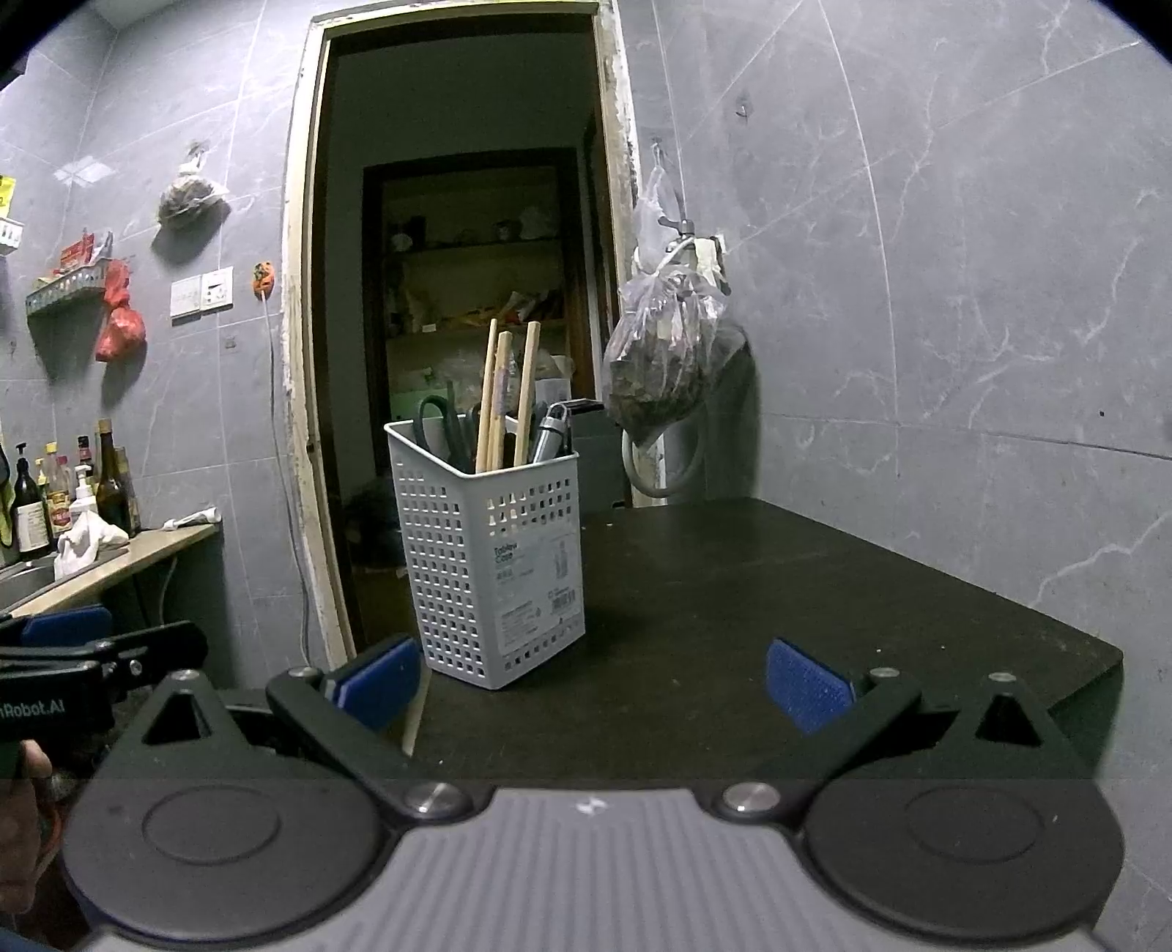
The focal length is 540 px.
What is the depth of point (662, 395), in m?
0.817
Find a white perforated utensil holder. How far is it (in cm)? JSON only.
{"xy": [490, 543], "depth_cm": 32.5}
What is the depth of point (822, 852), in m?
0.041
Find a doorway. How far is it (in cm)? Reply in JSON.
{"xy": [461, 187], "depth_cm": 211.5}
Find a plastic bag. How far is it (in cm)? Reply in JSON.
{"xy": [189, 196], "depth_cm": 78.1}
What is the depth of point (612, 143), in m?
1.029
